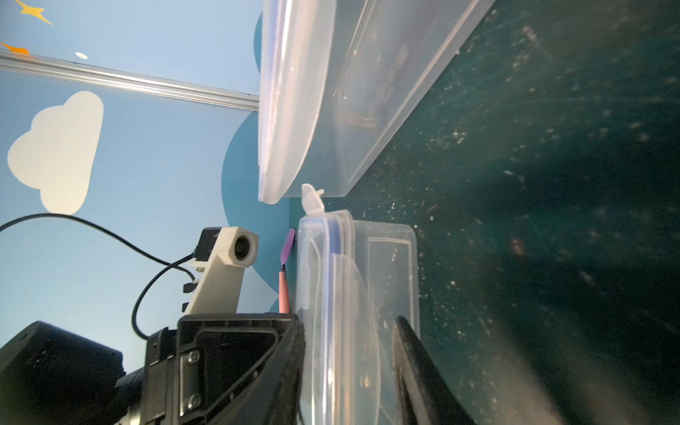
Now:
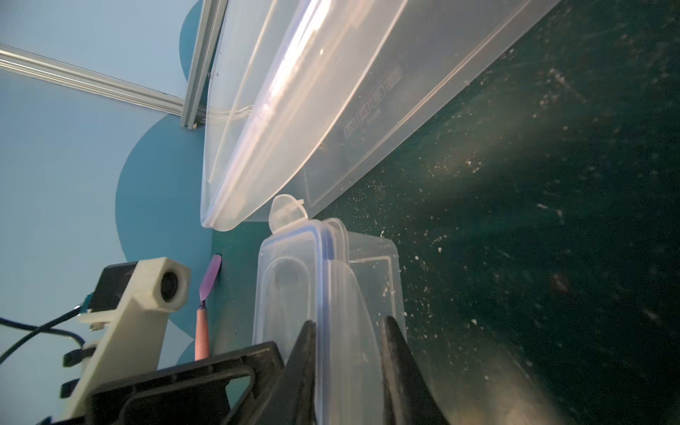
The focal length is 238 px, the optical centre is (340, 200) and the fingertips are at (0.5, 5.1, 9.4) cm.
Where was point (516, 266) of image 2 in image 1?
[485, 232]
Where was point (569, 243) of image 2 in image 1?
[527, 208]
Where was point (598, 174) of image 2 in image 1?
[556, 135]
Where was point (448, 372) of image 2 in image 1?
[433, 327]
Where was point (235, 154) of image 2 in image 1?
[267, 145]
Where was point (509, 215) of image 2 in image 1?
[482, 184]
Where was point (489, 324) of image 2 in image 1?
[463, 285]
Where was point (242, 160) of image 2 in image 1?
[270, 148]
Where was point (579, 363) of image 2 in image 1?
[527, 320]
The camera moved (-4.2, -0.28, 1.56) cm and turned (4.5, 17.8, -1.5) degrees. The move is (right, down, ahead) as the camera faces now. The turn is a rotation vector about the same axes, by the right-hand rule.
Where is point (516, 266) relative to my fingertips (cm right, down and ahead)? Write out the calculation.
In image 1: (485, 232)
Lens distortion: small
Without the rotation = (485, 232) rotated by (-4.5, -17.8, 1.5) degrees = (398, 249)
Shift in x = 398 - 516 = -118 px
Pixels from centre = 398 - 340 = 58 px
Depth = (focal length * move right - pixels from centre * move ahead) / shift = (238 * (-4.2) - 58 * 1.56) / (-118) = (-999.6 - 90.48) / (-118) = -1090.08 / (-118) = 9.2 cm
Right of the camera ~ 6.8 cm
Down from the camera ~ 2.4 cm
From the fingertips = (right, down, depth) - fingertips = (6.8, 2.4, 9.2) - (0.5, 5.1, 9.4) = (6.3, -2.7, -0.2) cm
If I closed now, would that point be between the fingertips? no
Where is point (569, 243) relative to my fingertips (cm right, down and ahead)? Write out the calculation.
In image 1: (527, 208)
Lens distortion: small
Without the rotation = (527, 208) rotated by (-4.5, -17.8, 1.5) degrees = (429, 227)
Shift in x = 429 - 569 = -140 px
Pixels from centre = 429 - 340 = 89 px
Depth = (focal length * move right - pixels from centre * move ahead) / shift = (238 * (-4.2) - 89 * 1.56) / (-140) = (-999.6 - 138.84) / (-140) = -1138.44 / (-140) = 8.1 cm
Right of the camera = (x - centre x) * depth / focal length = (569 - 340) * 8.1 / 238 = 7.8 cm
Down from the camera = (y - centre y) * depth / focal length = (243 - 200) * 8.1 / 238 = 1.5 cm
From the fingertips = (right, down, depth) - fingertips = (7.8, 1.5, 8.1) - (0.5, 5.1, 9.4) = (7.3, -3.6, -1.3) cm
If I closed now, would that point be between the fingertips? no
